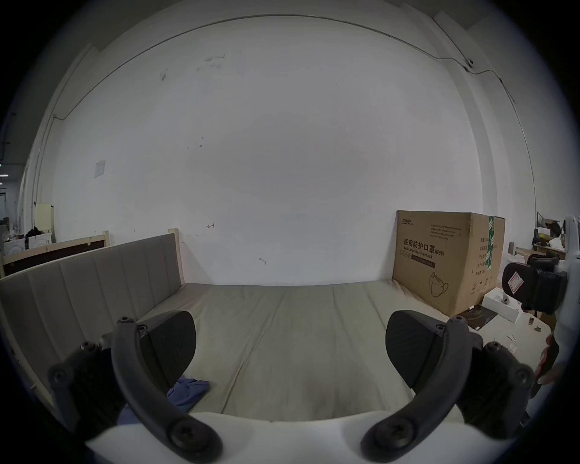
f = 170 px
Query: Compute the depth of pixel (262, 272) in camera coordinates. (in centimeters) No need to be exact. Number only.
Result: 107
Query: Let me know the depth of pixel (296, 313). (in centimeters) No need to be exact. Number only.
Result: 74
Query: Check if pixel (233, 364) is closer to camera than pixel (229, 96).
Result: Yep.
